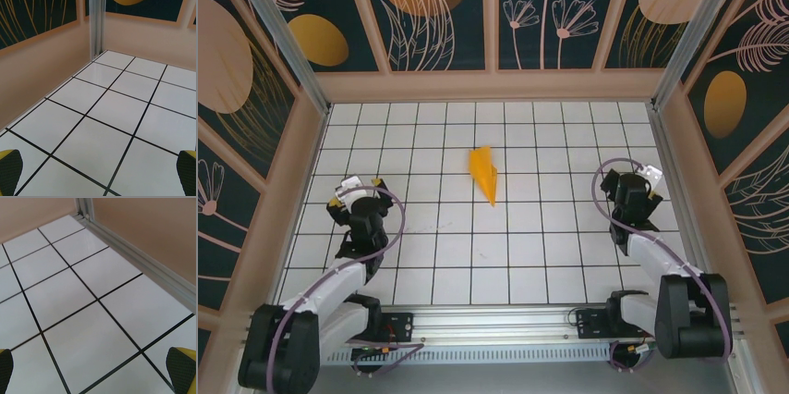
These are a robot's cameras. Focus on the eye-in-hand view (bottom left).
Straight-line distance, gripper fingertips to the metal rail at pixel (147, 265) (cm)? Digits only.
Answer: 24
